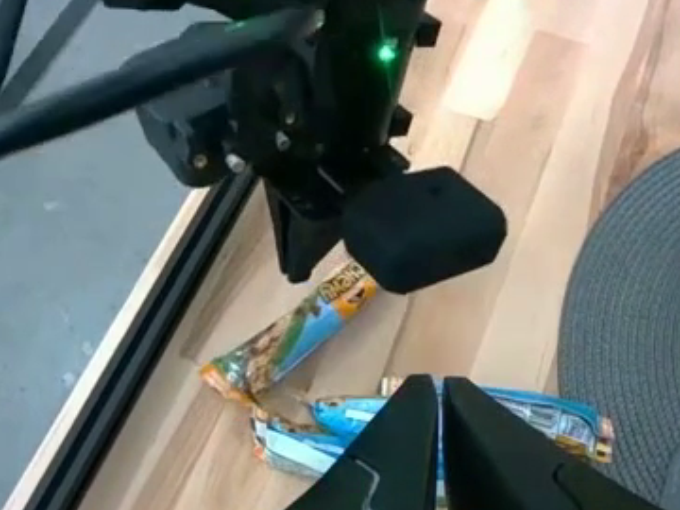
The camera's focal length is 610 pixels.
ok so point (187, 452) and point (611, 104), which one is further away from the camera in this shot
point (611, 104)

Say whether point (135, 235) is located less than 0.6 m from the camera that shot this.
nope

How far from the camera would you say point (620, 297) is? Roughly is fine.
0.37 m

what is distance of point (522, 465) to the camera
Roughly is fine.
0.07 m

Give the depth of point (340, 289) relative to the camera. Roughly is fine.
0.37 m

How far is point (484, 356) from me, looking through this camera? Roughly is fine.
0.37 m

